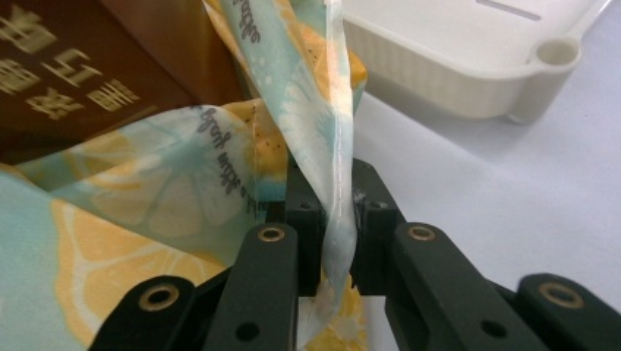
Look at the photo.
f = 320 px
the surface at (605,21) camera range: 15.5 centimeters
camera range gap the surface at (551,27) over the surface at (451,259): 9.6 centimeters
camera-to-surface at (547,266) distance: 12.4 centimeters
